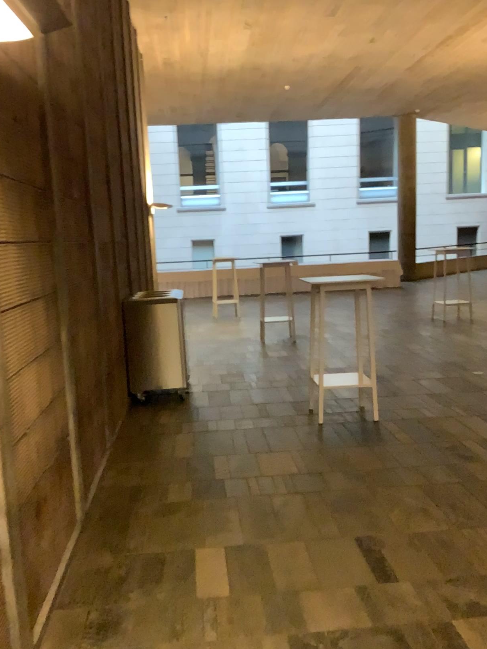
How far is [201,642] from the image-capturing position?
247cm

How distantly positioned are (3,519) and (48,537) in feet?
2.69

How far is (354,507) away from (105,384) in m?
2.11

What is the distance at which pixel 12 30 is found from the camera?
164cm

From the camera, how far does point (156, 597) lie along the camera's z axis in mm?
2800

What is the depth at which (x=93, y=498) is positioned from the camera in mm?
3910

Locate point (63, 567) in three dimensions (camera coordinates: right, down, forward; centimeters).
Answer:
(-85, 115, 300)

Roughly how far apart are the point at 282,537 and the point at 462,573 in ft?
2.92

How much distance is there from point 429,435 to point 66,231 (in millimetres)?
2958

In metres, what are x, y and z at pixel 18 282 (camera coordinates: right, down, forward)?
(-0.89, -0.17, 2.54)

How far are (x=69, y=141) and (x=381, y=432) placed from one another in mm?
3028

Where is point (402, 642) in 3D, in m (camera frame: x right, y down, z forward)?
(0.60, 1.20, 2.42)

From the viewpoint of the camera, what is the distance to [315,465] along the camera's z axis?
4.31m

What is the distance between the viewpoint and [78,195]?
4.05 meters

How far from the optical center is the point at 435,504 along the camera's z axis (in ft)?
11.8

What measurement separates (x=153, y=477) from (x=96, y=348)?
1.00m

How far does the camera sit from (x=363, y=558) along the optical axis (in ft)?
10.0

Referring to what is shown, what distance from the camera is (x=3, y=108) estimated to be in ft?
8.09
